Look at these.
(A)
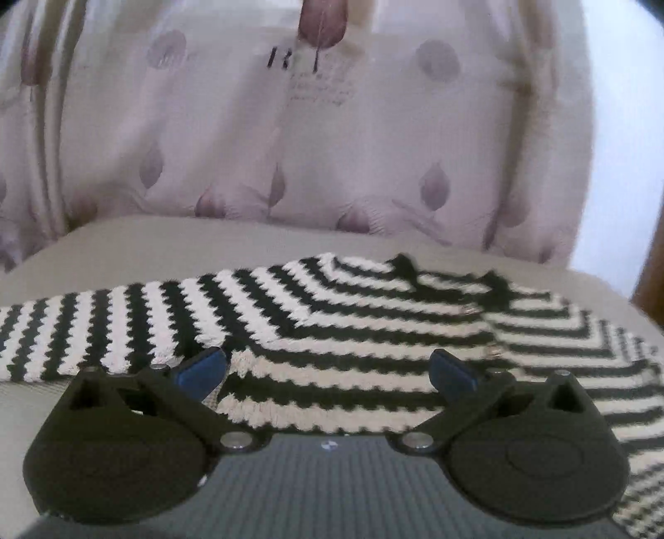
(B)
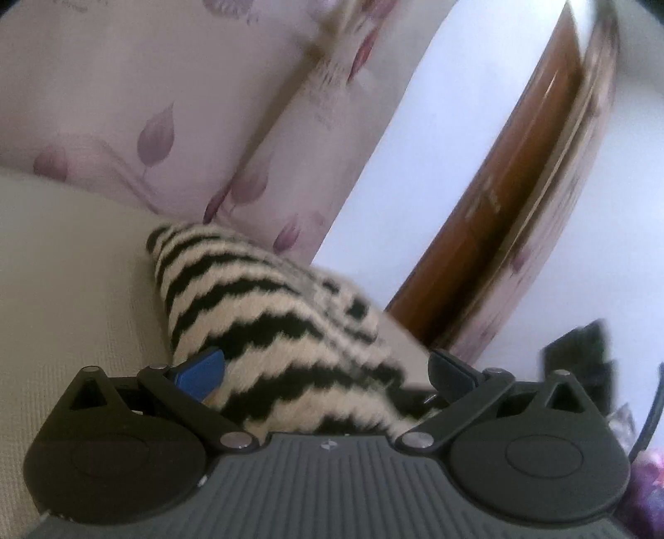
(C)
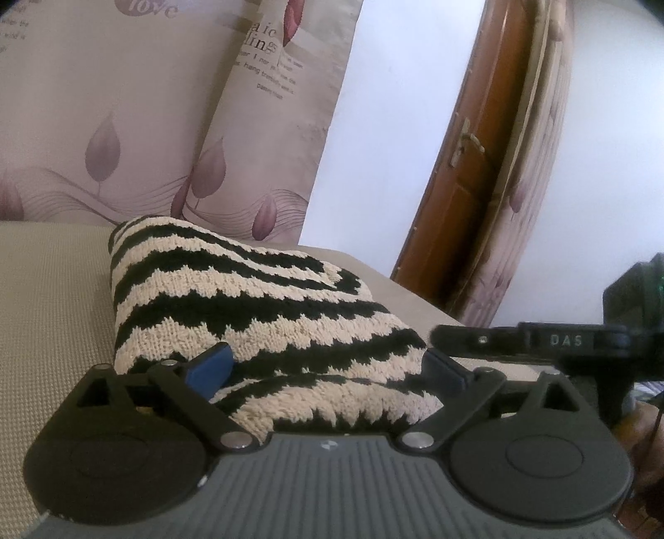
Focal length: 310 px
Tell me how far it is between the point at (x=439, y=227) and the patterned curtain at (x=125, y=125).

Straight line: 93.1 cm.

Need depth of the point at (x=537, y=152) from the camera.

98.9 cm from the camera.

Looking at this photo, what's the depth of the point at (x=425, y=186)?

I'd say 83.4 cm.

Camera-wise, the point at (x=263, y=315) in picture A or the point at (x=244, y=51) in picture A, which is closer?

Going with the point at (x=263, y=315) in picture A.

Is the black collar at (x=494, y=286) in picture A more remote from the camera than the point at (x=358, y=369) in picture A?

yes

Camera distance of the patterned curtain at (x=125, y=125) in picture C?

The patterned curtain at (x=125, y=125) in picture C sits about 30.6 cm away.

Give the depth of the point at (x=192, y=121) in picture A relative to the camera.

Somewhere near 45.1 cm.

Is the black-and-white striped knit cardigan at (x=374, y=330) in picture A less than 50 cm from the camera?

yes

